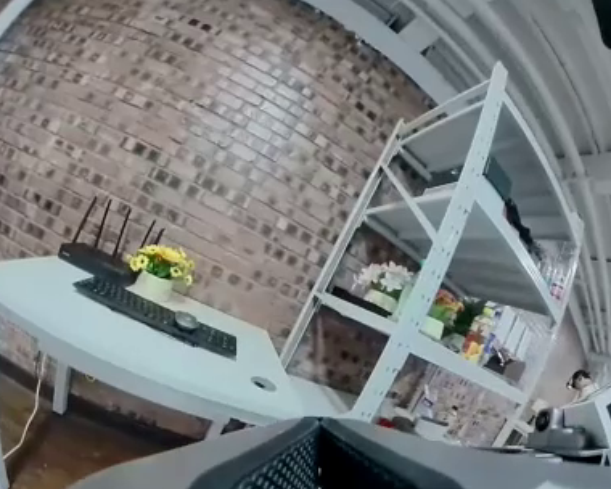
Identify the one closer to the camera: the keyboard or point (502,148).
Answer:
the keyboard
